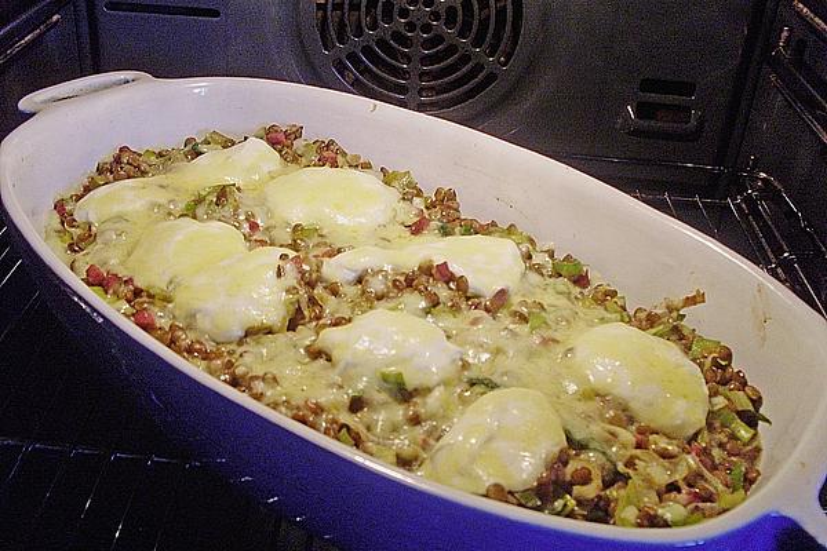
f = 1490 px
1. Estimate the physical length of the dish handle at column 79, row 88 from the picture. (in cm)
6.0 cm
2. Find the distance between the dish handle at column 79, row 88 and the casserole filling at column 416, row 329. (in cm)
21.5 cm
